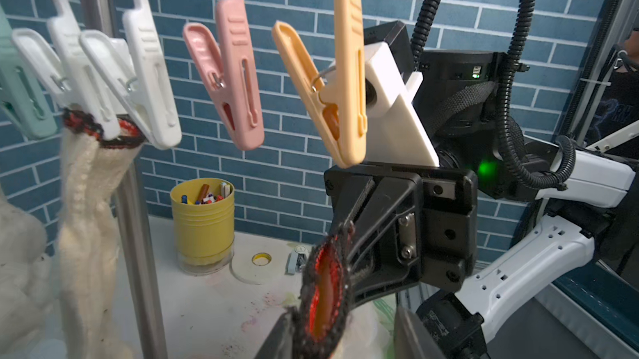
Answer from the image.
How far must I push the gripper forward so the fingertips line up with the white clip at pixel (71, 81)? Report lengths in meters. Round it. Around 0.09 m forward.
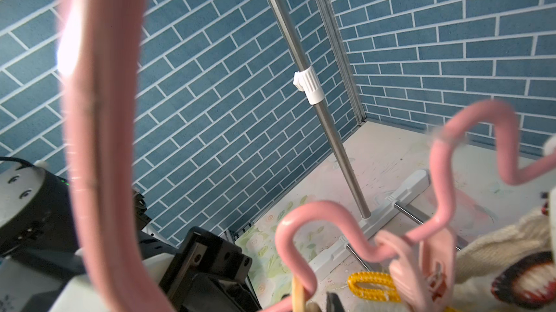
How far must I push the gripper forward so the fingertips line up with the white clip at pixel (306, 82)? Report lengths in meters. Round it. Around 0.31 m forward.
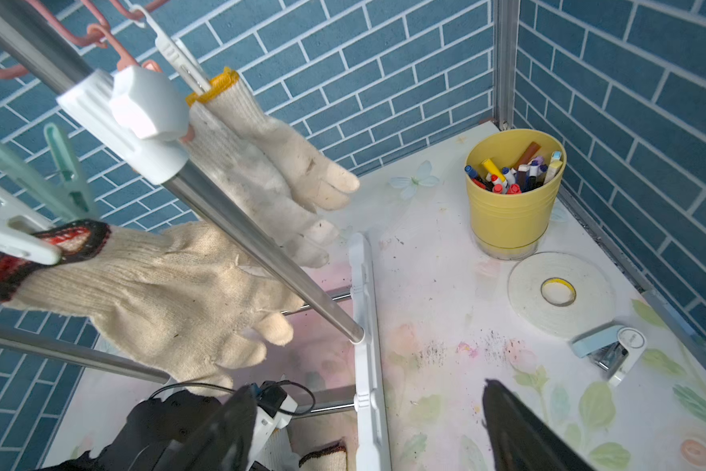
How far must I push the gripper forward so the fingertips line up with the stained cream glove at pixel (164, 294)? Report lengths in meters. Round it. Around 0.11 m forward.
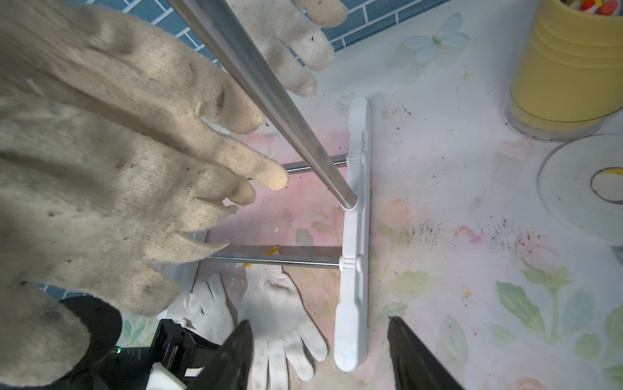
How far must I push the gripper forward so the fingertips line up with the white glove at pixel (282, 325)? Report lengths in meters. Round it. Around 0.16 m forward.
